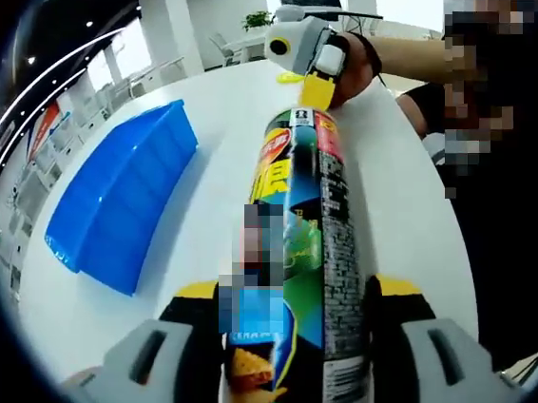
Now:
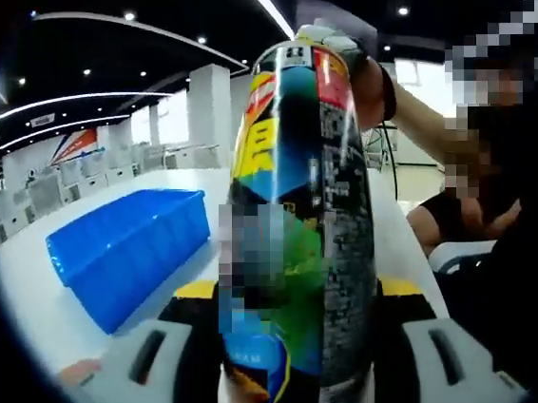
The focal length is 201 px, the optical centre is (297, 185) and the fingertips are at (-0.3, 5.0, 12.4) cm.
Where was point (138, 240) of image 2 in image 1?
[126, 180]
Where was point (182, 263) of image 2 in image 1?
[176, 183]
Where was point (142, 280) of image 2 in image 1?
[142, 221]
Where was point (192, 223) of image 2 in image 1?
[176, 139]
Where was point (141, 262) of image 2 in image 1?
[136, 202]
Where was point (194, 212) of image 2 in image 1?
[175, 124]
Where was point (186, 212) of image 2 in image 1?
[167, 127]
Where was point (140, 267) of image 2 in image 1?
[136, 208]
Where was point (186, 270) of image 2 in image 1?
[181, 189]
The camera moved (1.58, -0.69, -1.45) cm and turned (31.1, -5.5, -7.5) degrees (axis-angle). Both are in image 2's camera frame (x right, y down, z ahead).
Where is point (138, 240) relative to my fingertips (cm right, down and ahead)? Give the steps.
In image 1: (126, 180)
Lens distortion: too large to triangulate
Depth by eye ~ 14.3 cm
Right of the camera ~ -15.4 cm
Down from the camera ~ 5.4 cm
From the fingertips = (right, down, depth) - fingertips = (-15.4, 5.4, 14.3) - (-0.3, 5.0, 12.4) = (-15.1, 0.4, 1.9) cm
Between the fingers? no
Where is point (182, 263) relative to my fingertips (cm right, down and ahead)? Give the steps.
In image 1: (176, 183)
Lens distortion: too large to triangulate
Depth by eye ~ 21.2 cm
Right of the camera ~ -14.8 cm
Down from the camera ~ 10.1 cm
From the fingertips = (right, down, depth) - fingertips = (-14.8, 10.1, 21.2) - (-0.3, 5.0, 12.4) = (-14.5, 5.1, 8.8) cm
Between the fingers? no
